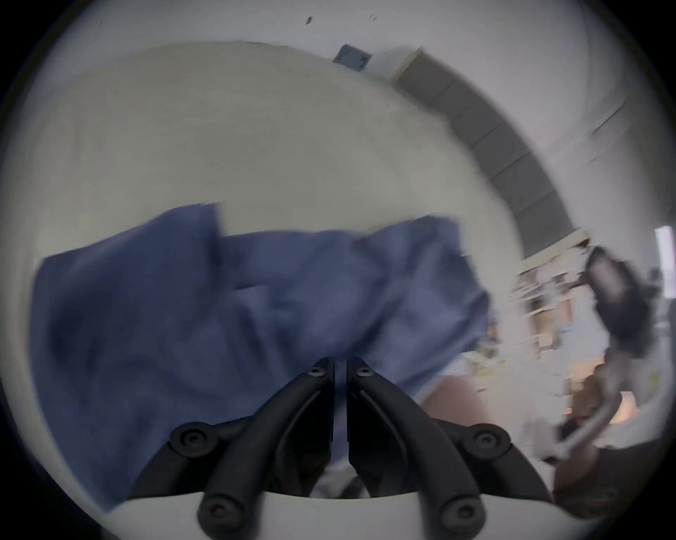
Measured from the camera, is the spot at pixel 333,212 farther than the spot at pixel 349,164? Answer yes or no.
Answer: No.
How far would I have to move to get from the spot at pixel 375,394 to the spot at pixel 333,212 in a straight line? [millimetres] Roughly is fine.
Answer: 174
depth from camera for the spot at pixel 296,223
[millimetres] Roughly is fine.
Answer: 173
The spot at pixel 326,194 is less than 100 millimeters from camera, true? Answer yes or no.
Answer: No.
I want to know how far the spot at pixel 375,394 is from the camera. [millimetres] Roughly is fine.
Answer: 69
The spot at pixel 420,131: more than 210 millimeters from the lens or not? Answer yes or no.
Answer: Yes.
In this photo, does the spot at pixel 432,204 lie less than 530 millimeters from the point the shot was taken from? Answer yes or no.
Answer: Yes.
